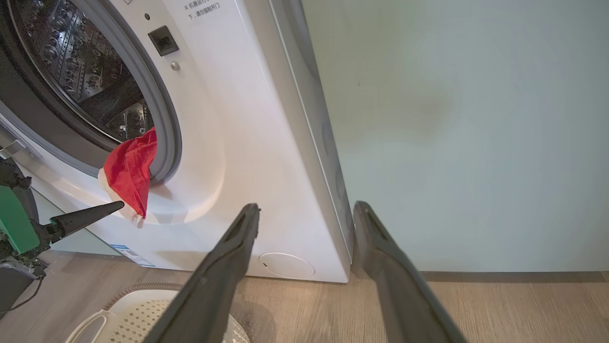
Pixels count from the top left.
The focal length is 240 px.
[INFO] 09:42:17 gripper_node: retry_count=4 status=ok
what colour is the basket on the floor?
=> The basket is cream or off-white.
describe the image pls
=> A wrist or gripper camera looks at an open front-loading washing machine with a red and white cloth item hanging out of its door, next to a pale wall panel, with a basket on the wood-look floor below.
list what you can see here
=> A washing machine, a red and white cloth item, a basket, a wood-look floor, a pale panel, dark gripper fingers and part of a black and green device at the left.
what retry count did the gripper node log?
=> 4 retries
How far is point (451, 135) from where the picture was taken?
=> 21.0 cm
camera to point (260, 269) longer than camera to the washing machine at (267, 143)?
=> yes
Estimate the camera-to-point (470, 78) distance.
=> 17.5 cm
